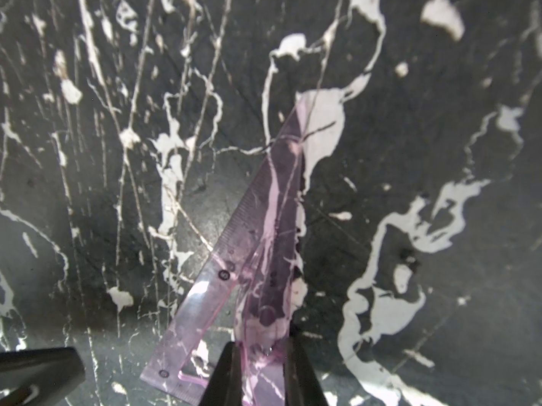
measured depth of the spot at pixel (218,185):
8.0 cm
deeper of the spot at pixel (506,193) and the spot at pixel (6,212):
the spot at pixel (6,212)
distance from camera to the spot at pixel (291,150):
7.3 cm
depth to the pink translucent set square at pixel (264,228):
8.0 cm
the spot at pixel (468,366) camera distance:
8.4 cm
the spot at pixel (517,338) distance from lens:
7.9 cm
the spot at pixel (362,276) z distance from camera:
8.0 cm
